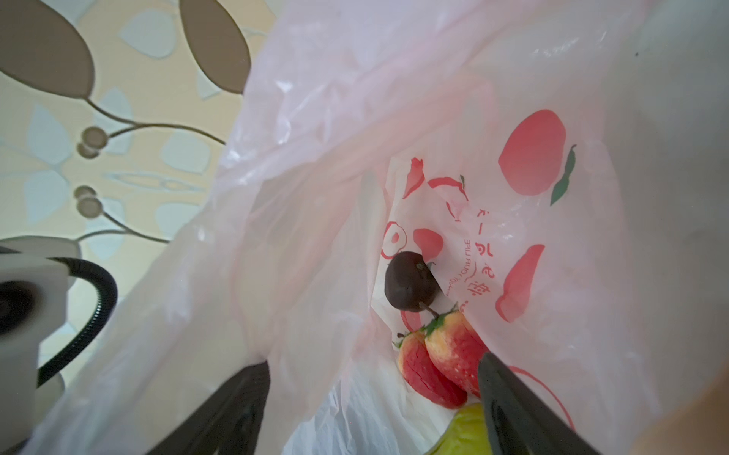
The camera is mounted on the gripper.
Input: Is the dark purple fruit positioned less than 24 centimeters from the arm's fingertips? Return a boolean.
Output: true
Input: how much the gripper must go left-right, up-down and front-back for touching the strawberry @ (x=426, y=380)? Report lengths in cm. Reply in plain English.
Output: Should be 5.3 centimeters to the right, 14.6 centimeters down and 8.9 centimeters forward.
